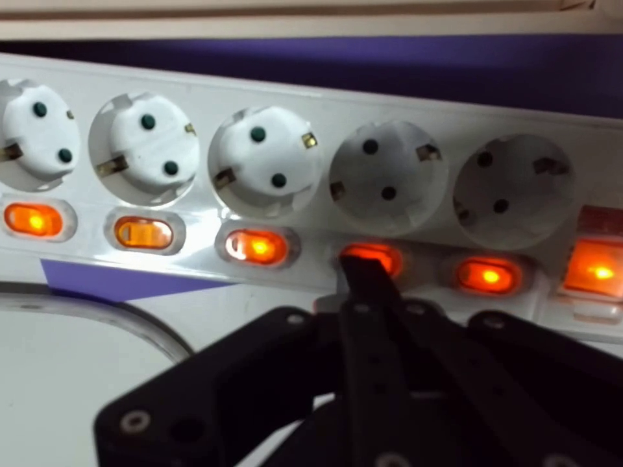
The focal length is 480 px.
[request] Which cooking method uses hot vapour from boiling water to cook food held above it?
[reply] Steaming
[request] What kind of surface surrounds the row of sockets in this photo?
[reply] The sockets are on a white strip lying against a white and purple surface.
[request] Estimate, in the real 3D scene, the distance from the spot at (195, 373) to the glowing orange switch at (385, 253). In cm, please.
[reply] 9.4 cm.
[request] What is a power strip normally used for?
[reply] It is used to supply electricity to several plugged-in devices from one outlet.
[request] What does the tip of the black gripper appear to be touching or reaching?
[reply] One of the glowing orange switches
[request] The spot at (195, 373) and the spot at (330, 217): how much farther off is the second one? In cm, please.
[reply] 7.3 cm.
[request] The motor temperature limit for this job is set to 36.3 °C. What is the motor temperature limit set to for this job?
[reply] 36.3 °C
